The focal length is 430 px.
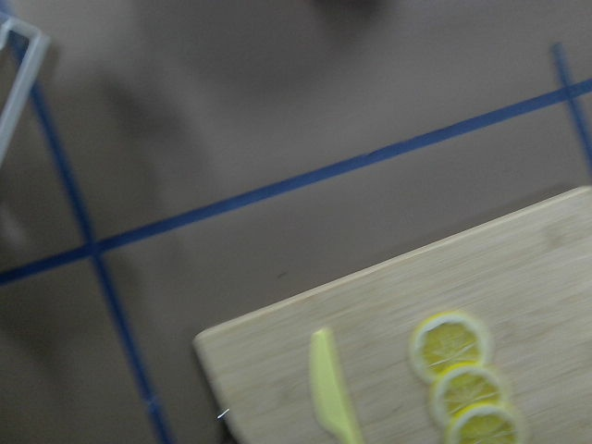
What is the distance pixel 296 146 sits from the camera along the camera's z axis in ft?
1.123

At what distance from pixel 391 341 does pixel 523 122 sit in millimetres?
201

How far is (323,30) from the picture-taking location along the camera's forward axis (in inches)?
13.38

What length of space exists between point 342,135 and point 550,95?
0.167 m

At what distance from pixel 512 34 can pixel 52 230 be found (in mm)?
398

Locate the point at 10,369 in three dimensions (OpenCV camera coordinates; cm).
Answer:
(-23.2, 11.8, 34.8)

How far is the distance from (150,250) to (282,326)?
122 millimetres

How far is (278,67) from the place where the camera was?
0.341 m

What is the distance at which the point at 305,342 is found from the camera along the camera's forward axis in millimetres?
330

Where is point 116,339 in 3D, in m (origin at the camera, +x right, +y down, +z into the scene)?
(-0.145, 0.093, 0.347)

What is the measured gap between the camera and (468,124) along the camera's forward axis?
340 mm

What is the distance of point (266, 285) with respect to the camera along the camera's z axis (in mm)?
344

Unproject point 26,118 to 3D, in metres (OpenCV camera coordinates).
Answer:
(-0.216, -0.085, 0.344)

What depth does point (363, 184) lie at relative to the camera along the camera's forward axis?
342mm

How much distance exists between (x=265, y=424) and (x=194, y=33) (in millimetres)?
311

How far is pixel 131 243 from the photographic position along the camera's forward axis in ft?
1.133

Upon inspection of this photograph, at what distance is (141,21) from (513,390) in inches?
16.13

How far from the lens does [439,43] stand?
1.113 feet
